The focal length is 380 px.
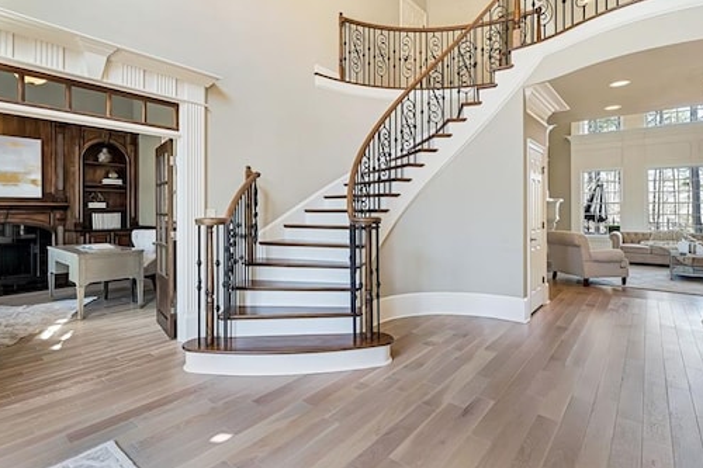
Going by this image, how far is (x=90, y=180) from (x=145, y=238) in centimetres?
231

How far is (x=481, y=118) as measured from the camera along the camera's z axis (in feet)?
15.1

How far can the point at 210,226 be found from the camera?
311cm

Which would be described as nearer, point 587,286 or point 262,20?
point 262,20

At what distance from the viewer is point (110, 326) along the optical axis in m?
4.31

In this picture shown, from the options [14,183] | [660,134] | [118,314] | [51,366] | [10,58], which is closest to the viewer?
[10,58]

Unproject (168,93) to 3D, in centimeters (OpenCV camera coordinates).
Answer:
(-173, -133, 343)

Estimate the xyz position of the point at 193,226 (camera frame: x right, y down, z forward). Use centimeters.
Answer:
(-157, -8, 371)

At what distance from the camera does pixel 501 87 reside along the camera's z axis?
14.9 ft

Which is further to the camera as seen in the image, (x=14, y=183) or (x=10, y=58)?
(x=14, y=183)

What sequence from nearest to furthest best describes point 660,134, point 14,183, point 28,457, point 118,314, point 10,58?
1. point 28,457
2. point 10,58
3. point 118,314
4. point 14,183
5. point 660,134

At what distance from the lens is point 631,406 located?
8.56ft

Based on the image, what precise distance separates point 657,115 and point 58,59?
12893mm

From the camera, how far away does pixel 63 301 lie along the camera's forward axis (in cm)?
544

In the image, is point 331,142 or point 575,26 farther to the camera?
point 331,142

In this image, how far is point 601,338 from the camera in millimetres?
3965

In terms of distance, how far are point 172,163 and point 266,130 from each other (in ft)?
3.73

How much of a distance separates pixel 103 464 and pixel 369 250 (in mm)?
2151

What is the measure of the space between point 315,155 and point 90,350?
10.6 feet

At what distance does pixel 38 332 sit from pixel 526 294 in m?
5.46

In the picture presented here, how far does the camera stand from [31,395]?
2707 millimetres

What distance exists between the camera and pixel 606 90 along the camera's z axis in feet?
15.1

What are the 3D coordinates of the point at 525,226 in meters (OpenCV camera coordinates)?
(2.03, -0.10, 4.53)
